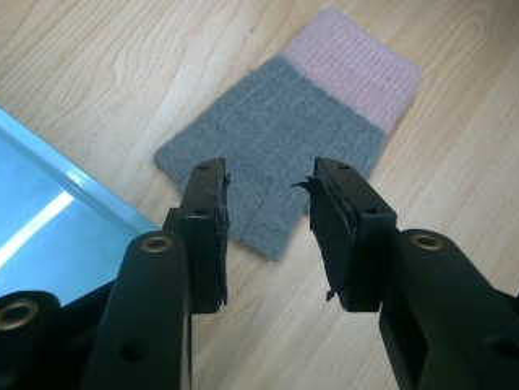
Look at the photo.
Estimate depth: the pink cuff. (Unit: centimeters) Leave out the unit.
22.0
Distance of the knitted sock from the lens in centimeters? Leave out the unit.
21.5
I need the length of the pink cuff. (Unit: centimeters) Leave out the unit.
8.1
